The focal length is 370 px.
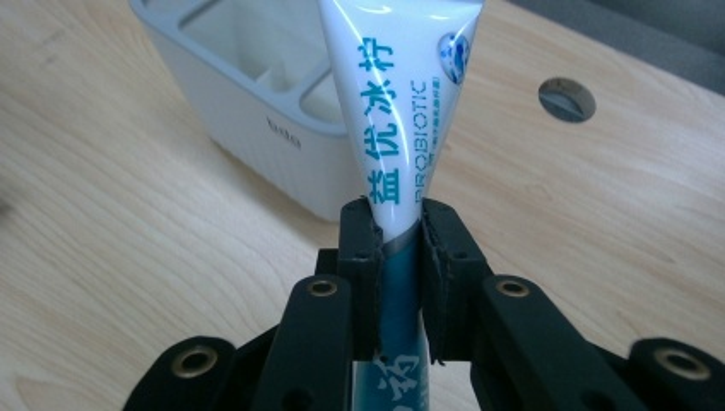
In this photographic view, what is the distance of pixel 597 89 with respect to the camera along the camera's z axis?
326 mm

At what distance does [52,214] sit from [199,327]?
13.8 cm

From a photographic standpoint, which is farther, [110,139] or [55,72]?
[55,72]

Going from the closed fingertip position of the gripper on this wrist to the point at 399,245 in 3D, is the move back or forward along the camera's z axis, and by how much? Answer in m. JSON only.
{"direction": "back", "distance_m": 0.022}

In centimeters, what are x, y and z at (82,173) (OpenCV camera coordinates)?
(-20.4, -2.3, 27.0)

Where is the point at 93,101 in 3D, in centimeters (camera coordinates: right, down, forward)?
(-21.5, -8.3, 29.5)

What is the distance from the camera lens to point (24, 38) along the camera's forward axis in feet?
1.042

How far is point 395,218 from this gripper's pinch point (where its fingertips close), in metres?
0.024

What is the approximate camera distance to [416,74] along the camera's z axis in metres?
0.082

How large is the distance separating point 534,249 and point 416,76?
0.218 metres

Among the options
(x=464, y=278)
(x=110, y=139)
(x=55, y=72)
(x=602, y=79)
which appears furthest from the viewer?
(x=602, y=79)

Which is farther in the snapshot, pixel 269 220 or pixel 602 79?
pixel 602 79

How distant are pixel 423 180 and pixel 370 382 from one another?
0.051 meters

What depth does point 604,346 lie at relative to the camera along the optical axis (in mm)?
235

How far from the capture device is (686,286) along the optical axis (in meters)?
0.255

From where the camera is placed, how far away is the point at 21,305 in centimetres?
22.7

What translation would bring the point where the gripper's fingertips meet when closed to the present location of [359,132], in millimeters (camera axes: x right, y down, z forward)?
(-9, -23, -27)

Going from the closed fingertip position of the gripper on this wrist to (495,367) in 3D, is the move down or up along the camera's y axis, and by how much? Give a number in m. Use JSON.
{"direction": "down", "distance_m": 0.023}

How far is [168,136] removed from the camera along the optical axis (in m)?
0.284

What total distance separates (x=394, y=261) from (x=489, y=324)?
0.096 feet

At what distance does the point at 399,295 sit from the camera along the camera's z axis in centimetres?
9.1

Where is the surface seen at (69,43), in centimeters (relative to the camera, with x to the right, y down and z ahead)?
(-25.2, -13.9, 31.8)

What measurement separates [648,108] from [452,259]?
0.349 m

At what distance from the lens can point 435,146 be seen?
8.6cm

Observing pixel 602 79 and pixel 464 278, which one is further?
pixel 602 79

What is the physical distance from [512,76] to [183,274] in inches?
12.09

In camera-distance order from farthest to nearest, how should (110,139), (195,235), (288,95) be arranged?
(110,139), (195,235), (288,95)
